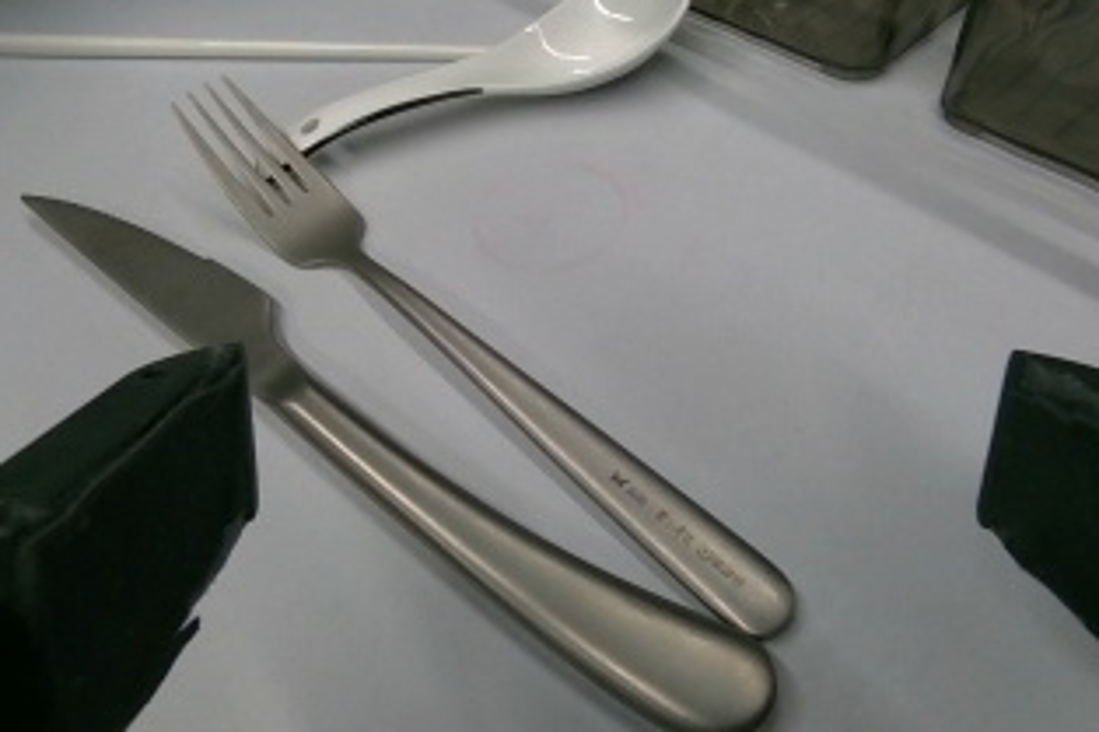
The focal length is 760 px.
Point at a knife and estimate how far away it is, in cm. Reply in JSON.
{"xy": [684, 670], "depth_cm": 12.1}
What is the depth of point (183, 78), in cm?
26.1
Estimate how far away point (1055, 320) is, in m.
0.151
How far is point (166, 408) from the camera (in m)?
0.071
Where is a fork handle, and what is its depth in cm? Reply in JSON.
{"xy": [743, 586], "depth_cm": 12.7}
